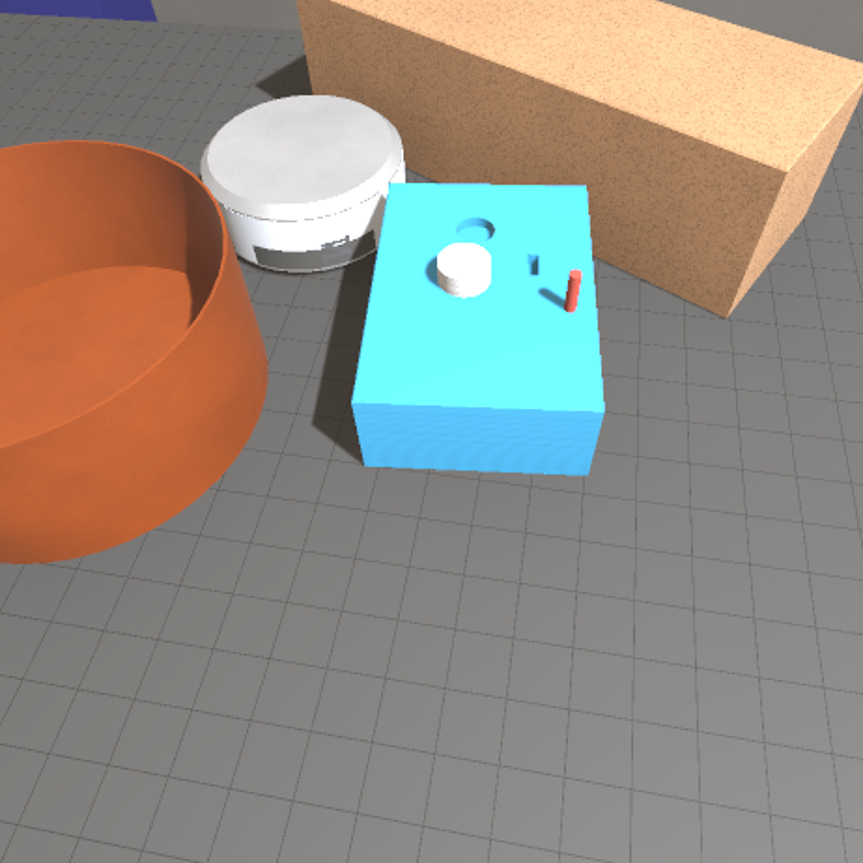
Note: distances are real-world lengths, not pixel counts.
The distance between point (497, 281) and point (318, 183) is 0.090 m.
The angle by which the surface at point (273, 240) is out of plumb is 0 deg.
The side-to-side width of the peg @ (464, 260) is 0.018 m.
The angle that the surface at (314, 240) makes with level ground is 90 deg.
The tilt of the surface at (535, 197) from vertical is 90 deg.
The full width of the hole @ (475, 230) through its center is 0.014 m.
